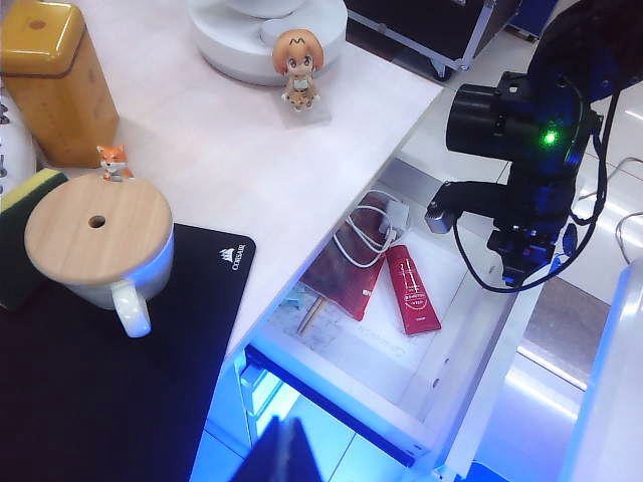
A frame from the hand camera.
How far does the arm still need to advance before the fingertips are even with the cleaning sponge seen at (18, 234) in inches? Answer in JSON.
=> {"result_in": 10.1}
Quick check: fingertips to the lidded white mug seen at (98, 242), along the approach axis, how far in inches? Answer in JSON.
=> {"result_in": 9.2}
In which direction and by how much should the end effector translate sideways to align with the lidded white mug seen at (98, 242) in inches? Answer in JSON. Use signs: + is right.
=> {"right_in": -6.5}
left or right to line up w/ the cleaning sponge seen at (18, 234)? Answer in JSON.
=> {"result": "left"}
